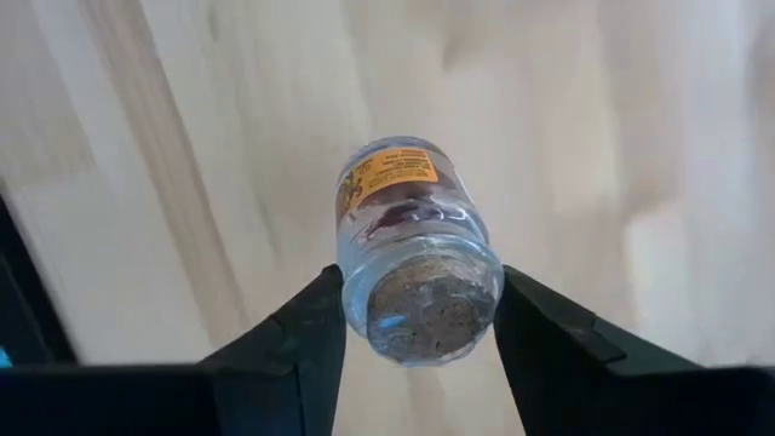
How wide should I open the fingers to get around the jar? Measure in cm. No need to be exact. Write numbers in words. four centimetres
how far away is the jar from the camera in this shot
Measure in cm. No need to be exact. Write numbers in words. eight centimetres
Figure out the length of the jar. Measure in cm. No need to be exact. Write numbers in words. six centimetres
